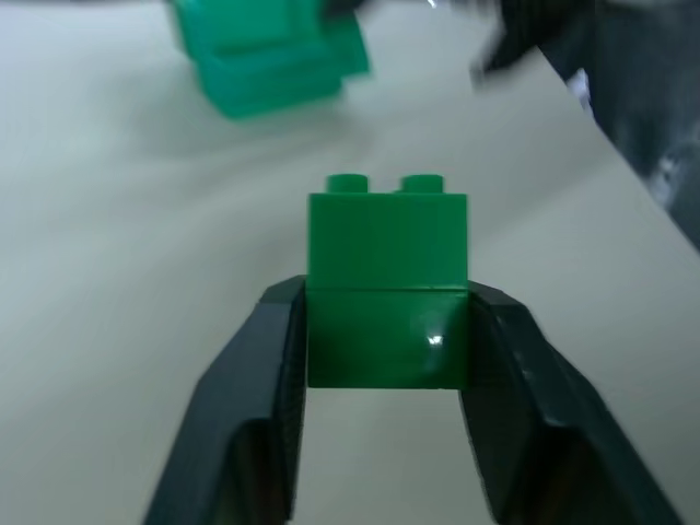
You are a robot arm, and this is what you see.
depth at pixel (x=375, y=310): 86 millimeters.
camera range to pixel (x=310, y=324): 86 millimeters.
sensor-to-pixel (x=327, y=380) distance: 85 millimeters.
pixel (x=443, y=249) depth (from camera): 87 millimeters.
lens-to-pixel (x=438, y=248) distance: 87 millimeters.
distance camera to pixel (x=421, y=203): 89 millimeters.
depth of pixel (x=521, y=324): 75 millimeters.
